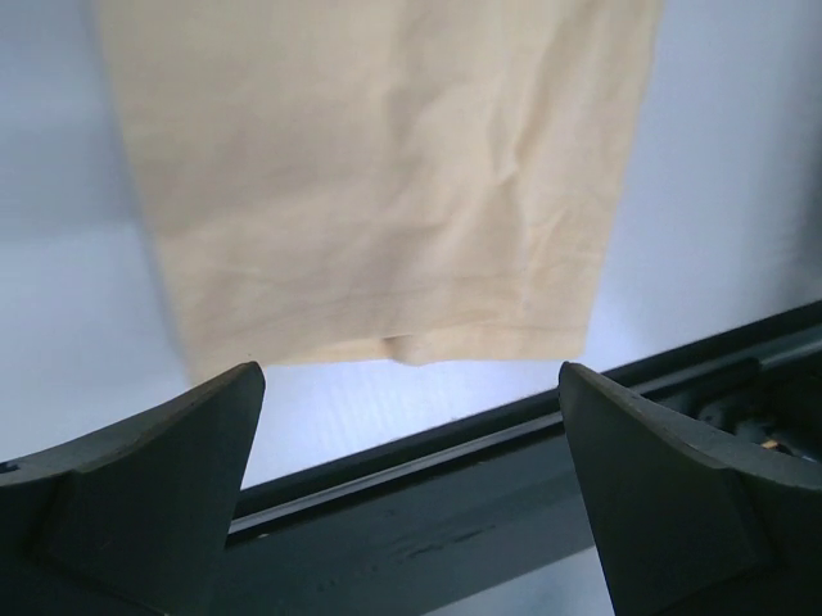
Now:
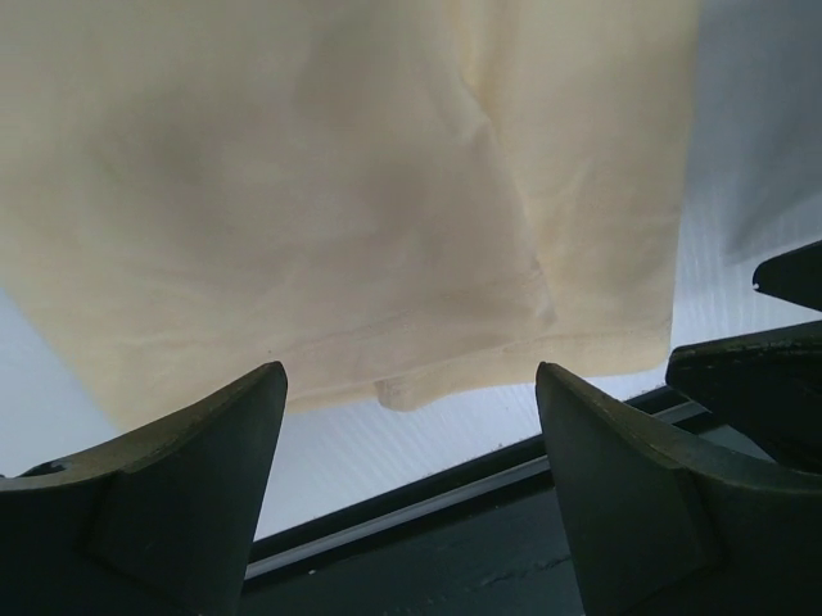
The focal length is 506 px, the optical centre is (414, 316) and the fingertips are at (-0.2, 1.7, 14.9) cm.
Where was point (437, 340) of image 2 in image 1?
[447, 312]
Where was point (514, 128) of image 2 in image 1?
[530, 179]
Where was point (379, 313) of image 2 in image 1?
[415, 283]
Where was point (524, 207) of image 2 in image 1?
[526, 230]
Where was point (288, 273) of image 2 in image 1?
[355, 243]
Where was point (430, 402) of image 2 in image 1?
[430, 363]
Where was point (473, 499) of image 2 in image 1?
[410, 474]
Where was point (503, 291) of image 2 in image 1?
[503, 282]
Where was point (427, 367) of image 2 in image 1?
[433, 333]
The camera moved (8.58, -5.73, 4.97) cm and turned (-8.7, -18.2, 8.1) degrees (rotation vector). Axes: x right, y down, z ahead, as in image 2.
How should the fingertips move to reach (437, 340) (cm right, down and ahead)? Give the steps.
Match in image 1: (447, 312)
Lens distortion: small
Corrected for the turn = (447, 312) rotated by (8.7, 18.2, -8.1) degrees = (612, 214)
Shift in x = 612 - 437 = 175 px
Pixels from centre = 612 - 414 = 198 px
Depth = (focal length * move right - pixels from centre * move ahead) / shift = (506 * 8.58 - 198 * 4.97) / 175 = (4341.48 - 984.06) / 175 = 3357.42 / 175 = 19.2 cm
Right of the camera = (x - centre x) * depth / focal length = (437 - 414) * 19.2 / 506 = 0.9 cm
Down from the camera = (y - centre y) * depth / focal length = (340 - 316) * 19.2 / 506 = 0.9 cm
Offset = (right, down, depth) - fingertips = (0.9, 0.9, 19.2) - (-0.2, 1.7, 14.9) = (1.1, -0.8, 4.3) cm
Between the fingers? no
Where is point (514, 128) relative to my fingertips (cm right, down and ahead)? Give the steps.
Match in image 1: (530, 179)
Lens distortion: small
Corrected for the turn = (530, 179) rotated by (8.7, 18.2, -8.1) degrees = (701, 35)
Shift in x = 701 - 514 = 187 px
Pixels from centre = 701 - 414 = 287 px
Depth = (focal length * move right - pixels from centre * move ahead) / shift = (506 * 8.58 - 287 * 4.97) / 187 = (4341.48 - 1426.39) / 187 = 2915.09 / 187 = 15.6 cm
Right of the camera = (x - centre x) * depth / focal length = (514 - 414) * 15.6 / 506 = 3.1 cm
Down from the camera = (y - centre y) * depth / focal length = (128 - 316) * 15.6 / 506 = -5.8 cm
Offset = (right, down, depth) - fingertips = (3.1, -5.8, 15.6) - (-0.2, 1.7, 14.9) = (3.3, -7.5, 0.7) cm
Between the fingers? no
